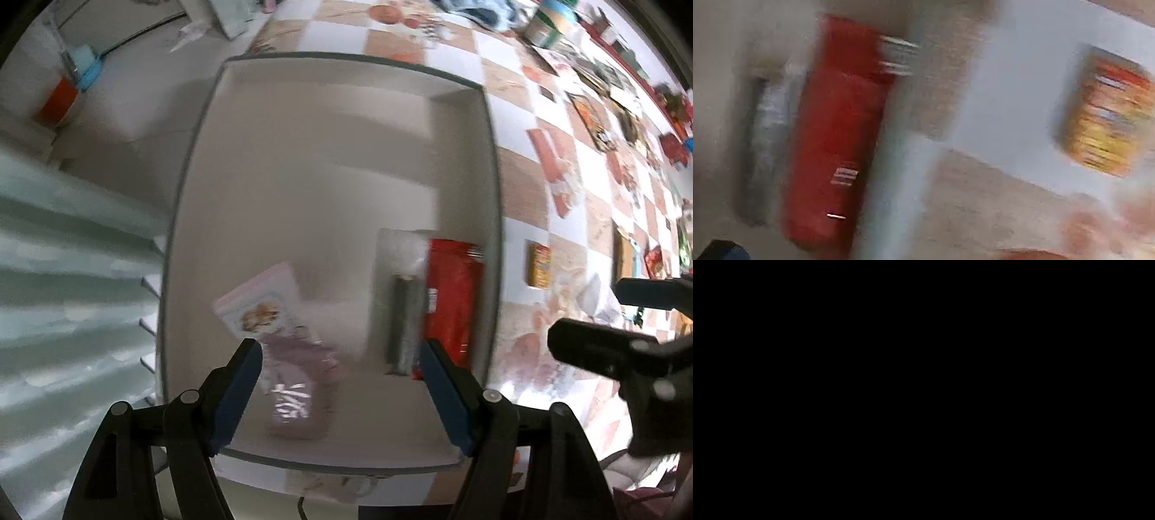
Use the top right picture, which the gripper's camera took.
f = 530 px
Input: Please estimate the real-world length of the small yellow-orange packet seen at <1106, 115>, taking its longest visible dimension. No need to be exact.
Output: 33mm
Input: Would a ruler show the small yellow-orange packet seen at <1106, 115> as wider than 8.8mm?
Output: Yes
